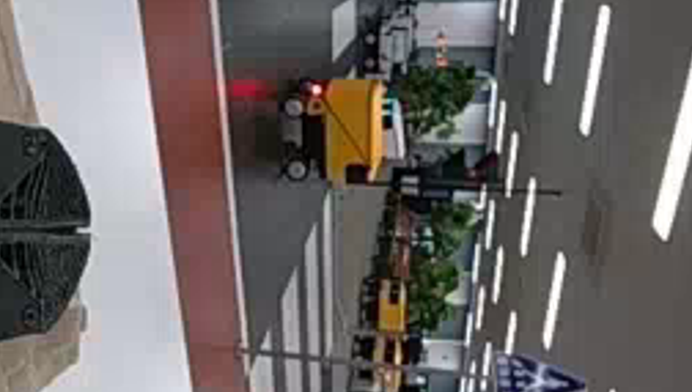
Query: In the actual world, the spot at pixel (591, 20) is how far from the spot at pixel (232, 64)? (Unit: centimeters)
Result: 474.9 centimeters
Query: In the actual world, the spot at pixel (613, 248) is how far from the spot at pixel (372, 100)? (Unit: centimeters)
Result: 252.6 centimeters
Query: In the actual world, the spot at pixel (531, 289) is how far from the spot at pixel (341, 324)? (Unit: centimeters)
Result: 271.2 centimeters
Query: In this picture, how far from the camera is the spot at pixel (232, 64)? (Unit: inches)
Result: 134.5 inches
